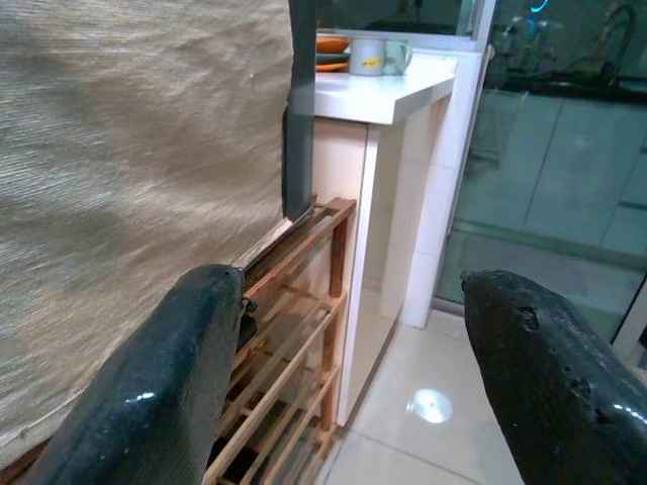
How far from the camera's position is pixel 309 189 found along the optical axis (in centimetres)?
54.6

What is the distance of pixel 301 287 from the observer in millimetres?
743

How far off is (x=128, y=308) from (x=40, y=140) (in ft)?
0.391

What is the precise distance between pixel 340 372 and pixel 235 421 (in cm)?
36.3

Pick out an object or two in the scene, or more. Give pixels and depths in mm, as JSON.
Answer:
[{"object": "mug", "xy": [379, 57], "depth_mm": 885}]

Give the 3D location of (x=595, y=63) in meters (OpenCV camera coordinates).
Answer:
(0.733, -0.474, 1.101)

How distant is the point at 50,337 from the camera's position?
0.228m

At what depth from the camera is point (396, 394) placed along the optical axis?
40.59 inches

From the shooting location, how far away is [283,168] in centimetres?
45.3

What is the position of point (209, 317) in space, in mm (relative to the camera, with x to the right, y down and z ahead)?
(-20, 14, 71)

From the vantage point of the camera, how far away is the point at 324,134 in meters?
0.634

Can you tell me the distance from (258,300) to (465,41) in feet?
2.698

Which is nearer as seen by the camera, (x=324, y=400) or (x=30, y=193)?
(x=30, y=193)

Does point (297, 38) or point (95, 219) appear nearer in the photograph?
point (95, 219)

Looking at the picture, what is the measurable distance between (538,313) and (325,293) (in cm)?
67.6

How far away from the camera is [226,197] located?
0.356 metres

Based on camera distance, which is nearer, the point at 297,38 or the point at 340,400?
the point at 297,38

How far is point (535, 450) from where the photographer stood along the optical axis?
0.070 metres
